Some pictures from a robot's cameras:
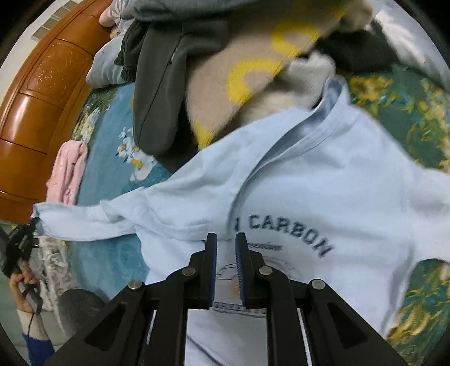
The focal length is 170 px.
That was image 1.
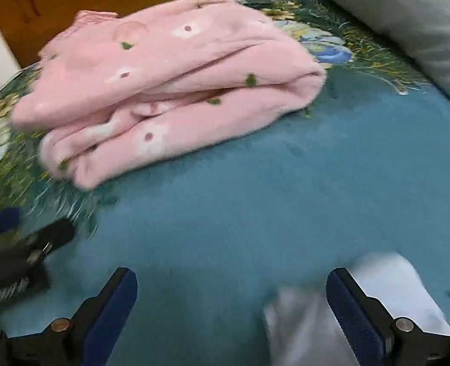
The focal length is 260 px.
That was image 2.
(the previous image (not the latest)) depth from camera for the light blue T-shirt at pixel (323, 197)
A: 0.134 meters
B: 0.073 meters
A: 0.134 meters
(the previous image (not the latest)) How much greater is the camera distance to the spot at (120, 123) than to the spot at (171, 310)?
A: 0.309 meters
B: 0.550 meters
A: 0.309 meters
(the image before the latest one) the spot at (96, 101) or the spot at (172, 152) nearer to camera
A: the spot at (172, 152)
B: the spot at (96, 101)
A: the spot at (172, 152)
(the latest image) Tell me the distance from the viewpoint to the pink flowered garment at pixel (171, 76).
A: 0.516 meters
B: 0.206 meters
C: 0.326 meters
B: 0.206 meters
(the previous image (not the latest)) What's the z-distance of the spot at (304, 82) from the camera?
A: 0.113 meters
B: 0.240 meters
A: 0.113 meters
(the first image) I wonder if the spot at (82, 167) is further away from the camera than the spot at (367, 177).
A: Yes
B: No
A: Yes
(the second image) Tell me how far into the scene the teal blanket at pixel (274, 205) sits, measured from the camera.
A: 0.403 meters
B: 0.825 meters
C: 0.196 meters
C: 0.196 meters
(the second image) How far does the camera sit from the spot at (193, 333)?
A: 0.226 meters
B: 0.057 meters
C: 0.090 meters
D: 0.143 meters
D: 0.143 meters
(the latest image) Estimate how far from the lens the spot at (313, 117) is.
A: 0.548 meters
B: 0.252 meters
B: 0.252 meters
